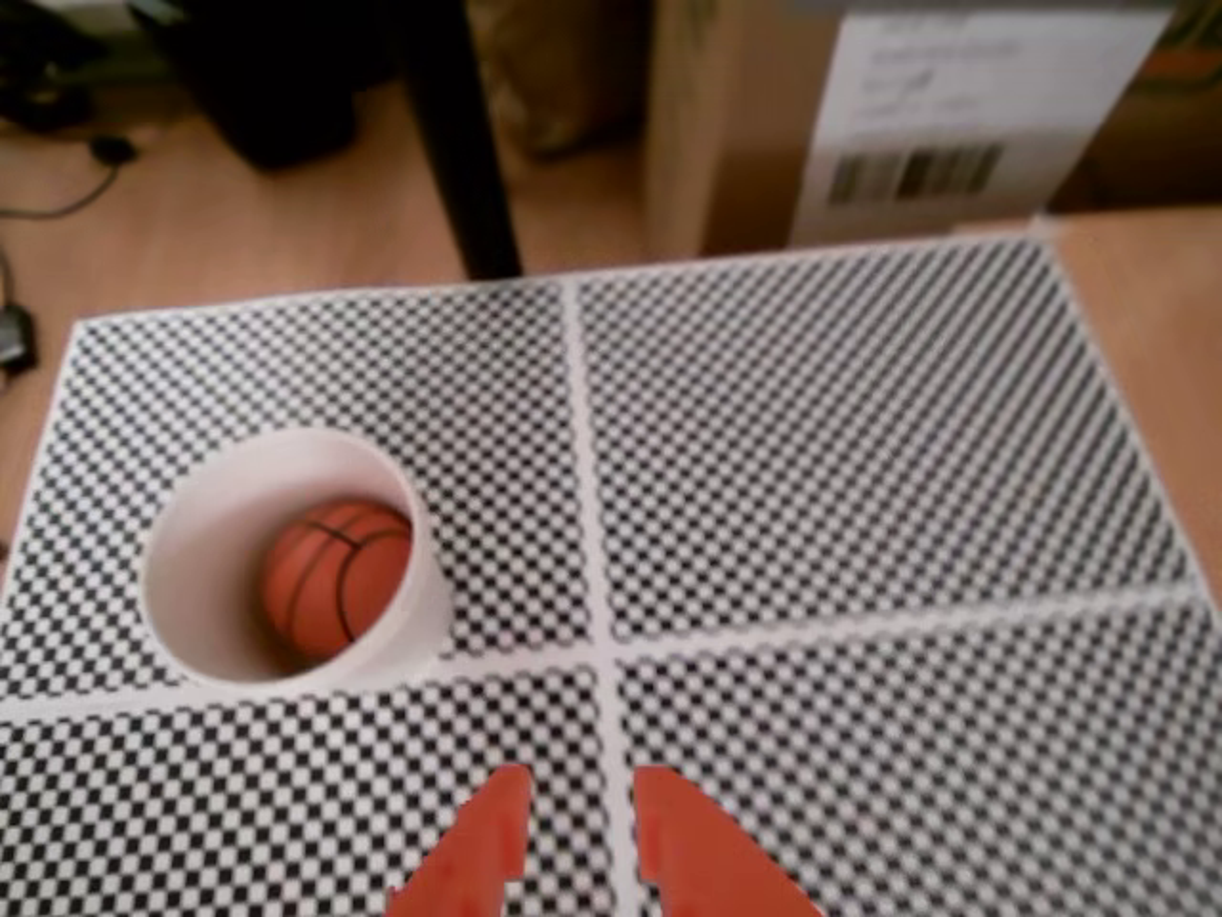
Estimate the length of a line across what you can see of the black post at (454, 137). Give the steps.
Real span ~ 3.3 cm
Edges: (422, 144), (491, 129)
Apparent span = sqrt((491 - 422)**2 + (144 - 129)**2) = 71 px
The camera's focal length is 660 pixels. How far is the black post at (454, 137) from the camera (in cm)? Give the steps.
Depth = focal length * real span / apparent span = 660 * 3.3 / 71 = 30.7 cm
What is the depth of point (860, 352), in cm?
35.0
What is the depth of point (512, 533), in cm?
31.7
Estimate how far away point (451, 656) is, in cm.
29.6
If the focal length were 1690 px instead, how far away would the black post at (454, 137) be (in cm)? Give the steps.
Depth = focal length * real span / apparent span = 1690 * 3.3 / 71 = 78.5 cm
